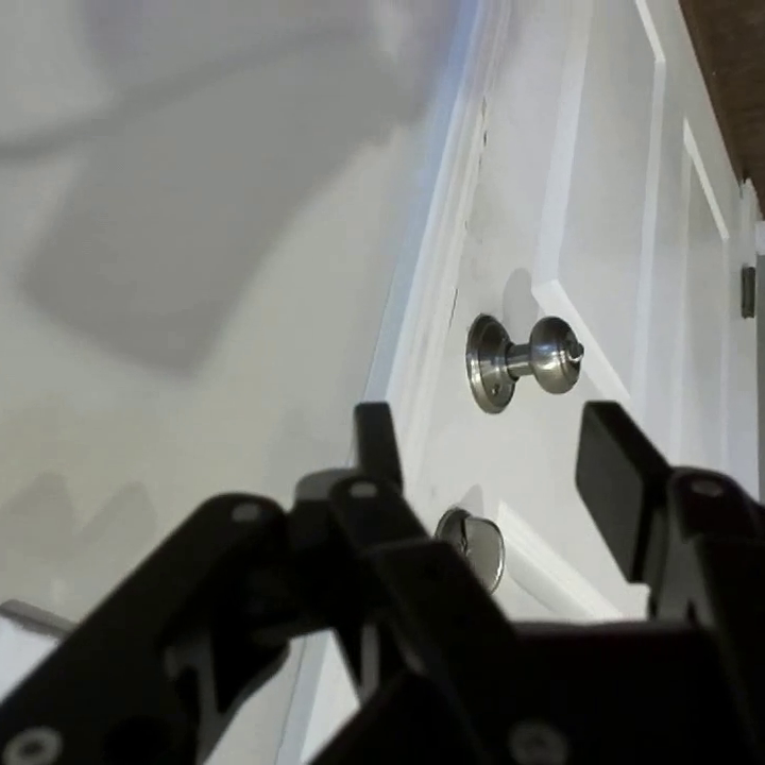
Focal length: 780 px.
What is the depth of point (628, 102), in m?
0.956
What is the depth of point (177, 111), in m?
0.325
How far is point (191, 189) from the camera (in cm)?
32.8
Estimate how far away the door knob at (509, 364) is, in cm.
51.8
